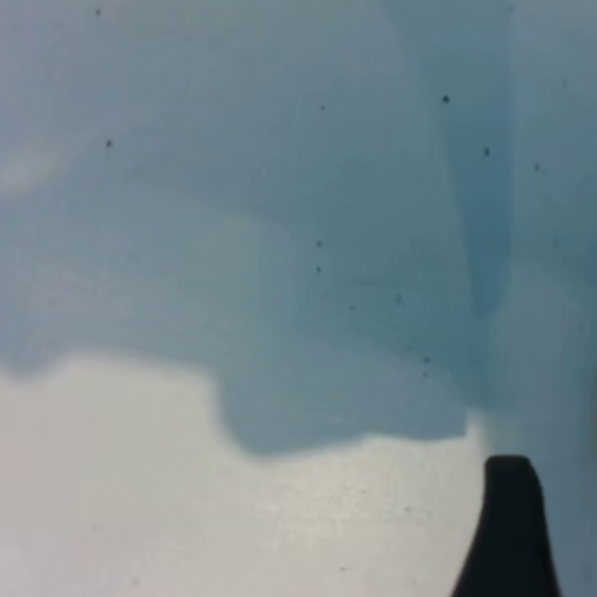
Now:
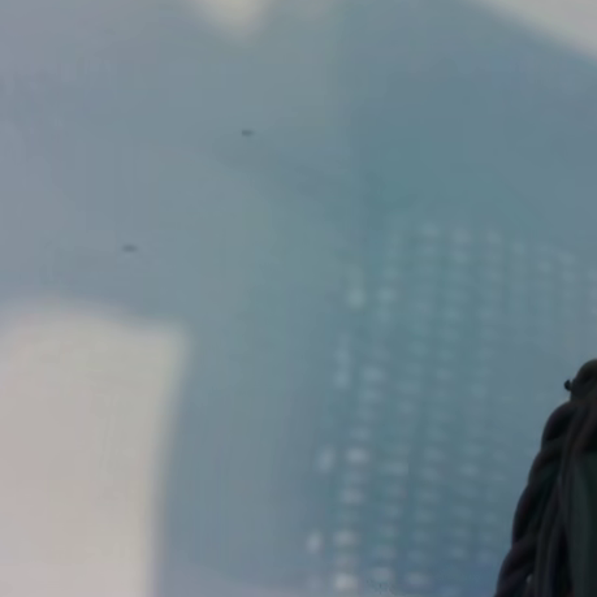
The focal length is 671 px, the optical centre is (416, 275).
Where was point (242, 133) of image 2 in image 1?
out of view
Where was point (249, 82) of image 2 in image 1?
out of view
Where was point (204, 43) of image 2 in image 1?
out of view
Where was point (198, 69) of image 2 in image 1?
out of view
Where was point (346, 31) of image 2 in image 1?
out of view
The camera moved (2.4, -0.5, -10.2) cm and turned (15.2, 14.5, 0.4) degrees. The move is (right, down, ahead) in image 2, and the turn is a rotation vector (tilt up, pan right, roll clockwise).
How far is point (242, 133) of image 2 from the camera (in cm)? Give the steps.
Same point in image 1: out of view, so can't triangulate
Depth ≈ 19.7 cm
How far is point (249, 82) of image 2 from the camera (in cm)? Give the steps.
Same point in image 1: out of view, so can't triangulate
Depth ≈ 19.9 cm
